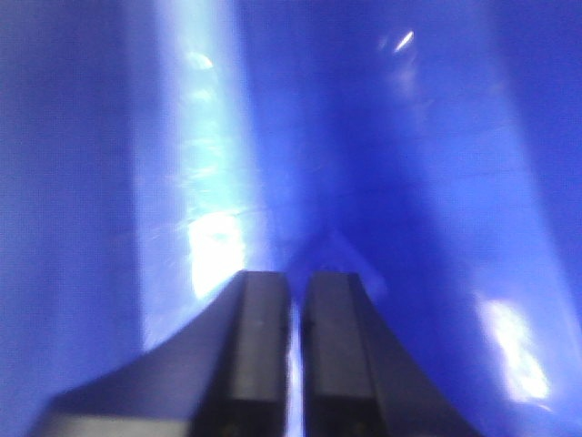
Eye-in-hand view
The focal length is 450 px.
nearer item, pixel <53, 233> vs pixel <406, 161> - pixel <53, 233>
pixel <95, 99>–pixel <53, 233> distance - 12.1 cm
camera range to pixel <411, 25> - 37.4 cm
distance from pixel <433, 170> to pixel <406, 161> - 2.1 cm
estimated depth of pixel <415, 286> - 30.8 cm
viewer distance to pixel <95, 99> - 35.1 cm
pixel <433, 170> depth value - 33.4 cm
